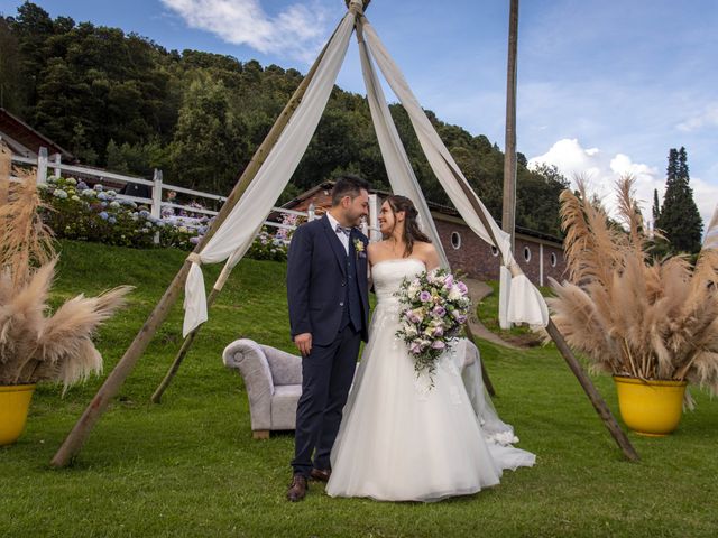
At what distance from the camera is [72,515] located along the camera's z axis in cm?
325

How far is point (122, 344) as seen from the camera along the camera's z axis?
27.7 feet

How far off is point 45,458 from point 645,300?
570cm

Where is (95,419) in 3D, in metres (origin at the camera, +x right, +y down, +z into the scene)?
(-1.87, 1.07, 4.23)

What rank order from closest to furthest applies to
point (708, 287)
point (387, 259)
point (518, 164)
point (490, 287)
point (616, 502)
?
point (616, 502) < point (387, 259) < point (708, 287) < point (490, 287) < point (518, 164)

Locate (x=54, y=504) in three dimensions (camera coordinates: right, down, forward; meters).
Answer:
(-1.74, 1.35, 3.40)

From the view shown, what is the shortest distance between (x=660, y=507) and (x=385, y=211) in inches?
106

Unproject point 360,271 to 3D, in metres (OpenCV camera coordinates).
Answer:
(0.01, 0.02, 4.34)

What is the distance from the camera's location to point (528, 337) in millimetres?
16844

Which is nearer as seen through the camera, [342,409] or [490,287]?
[342,409]

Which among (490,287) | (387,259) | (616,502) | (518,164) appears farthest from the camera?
(518,164)

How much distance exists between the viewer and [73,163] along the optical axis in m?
27.2

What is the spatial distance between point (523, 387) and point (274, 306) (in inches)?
207

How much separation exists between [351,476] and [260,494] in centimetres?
60

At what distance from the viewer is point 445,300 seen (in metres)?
4.19

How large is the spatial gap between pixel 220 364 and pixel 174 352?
70 centimetres

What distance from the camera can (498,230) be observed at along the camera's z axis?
17.7ft

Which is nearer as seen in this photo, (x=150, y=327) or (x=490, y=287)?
(x=150, y=327)

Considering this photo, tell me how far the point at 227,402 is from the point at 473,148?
133 ft

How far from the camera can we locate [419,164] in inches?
1358

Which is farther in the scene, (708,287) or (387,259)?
(708,287)

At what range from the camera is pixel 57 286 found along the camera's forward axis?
9.71 m

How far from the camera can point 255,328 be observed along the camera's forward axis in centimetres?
1084
